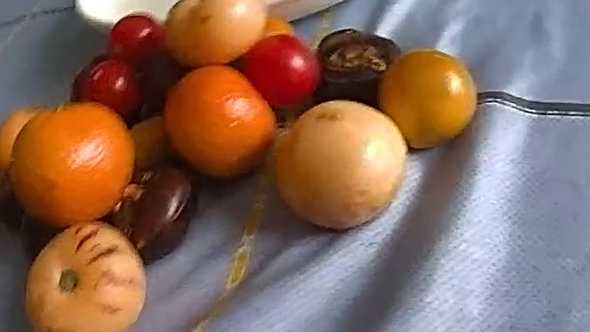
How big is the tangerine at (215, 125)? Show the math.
Physical size ≈ 3.9 cm
Opposite edges: (183, 158), (255, 87)
Size in pixels = sqrt((255 - 183)^2 + (158 - 87)^2) = 101 px
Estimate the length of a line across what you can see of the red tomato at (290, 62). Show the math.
Physical size ≈ 2.7 cm
Opposite edges: (260, 93), (307, 46)
Size in pixels = sqrt((307 - 260)^2 + (93 - 46)^2) = 66 px
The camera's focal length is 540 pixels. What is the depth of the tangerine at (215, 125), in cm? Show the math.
Depth = focal length * physical size / size in pixels = 540 * 3.9 / 101 = 20.9 cm
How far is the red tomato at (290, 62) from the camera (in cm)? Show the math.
Depth = focal length * physical size / size in pixels = 540 * 2.7 / 66 = 22.1 cm
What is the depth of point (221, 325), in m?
0.17
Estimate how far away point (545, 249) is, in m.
0.17
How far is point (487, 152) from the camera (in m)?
0.20
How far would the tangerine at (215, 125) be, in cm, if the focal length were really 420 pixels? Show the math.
Depth = focal length * physical size / size in pixels = 420 * 3.9 / 101 = 16.2 cm
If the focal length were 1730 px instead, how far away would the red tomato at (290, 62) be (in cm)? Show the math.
Depth = focal length * physical size / size in pixels = 1730 * 2.7 / 66 = 70.8 cm
